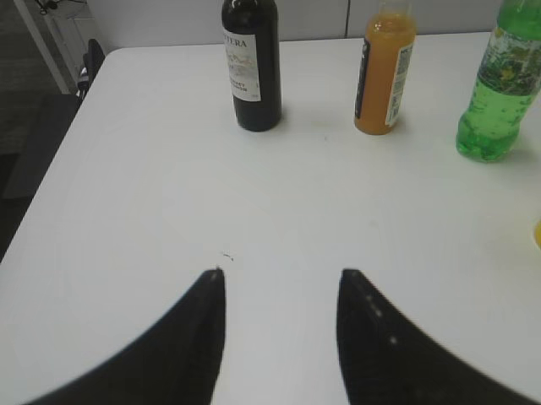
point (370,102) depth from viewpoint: 48.0 centimetres
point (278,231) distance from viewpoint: 42.4 centimetres
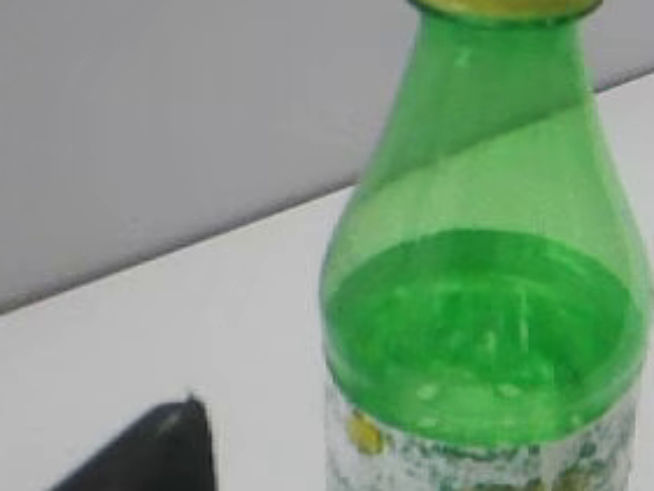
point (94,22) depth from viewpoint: 43.8 centimetres
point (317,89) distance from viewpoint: 51.3 centimetres
